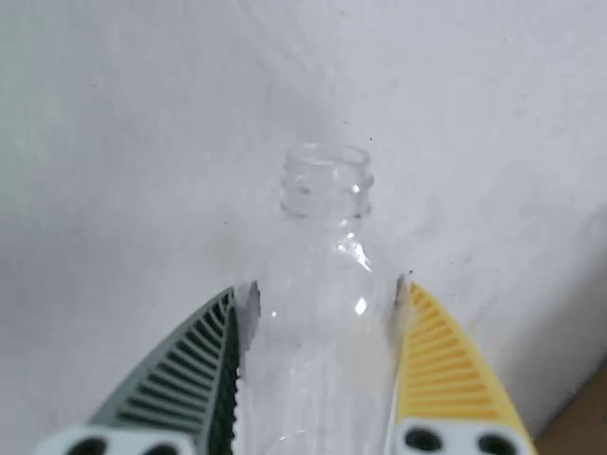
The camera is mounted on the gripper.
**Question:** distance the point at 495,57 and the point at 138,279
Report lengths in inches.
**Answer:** 6.5

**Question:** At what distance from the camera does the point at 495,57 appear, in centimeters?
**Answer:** 17.0

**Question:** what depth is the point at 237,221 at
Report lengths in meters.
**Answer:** 0.168

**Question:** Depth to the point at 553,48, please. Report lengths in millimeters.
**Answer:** 172

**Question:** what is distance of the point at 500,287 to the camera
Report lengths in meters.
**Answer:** 0.180

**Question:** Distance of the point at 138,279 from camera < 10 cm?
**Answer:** No

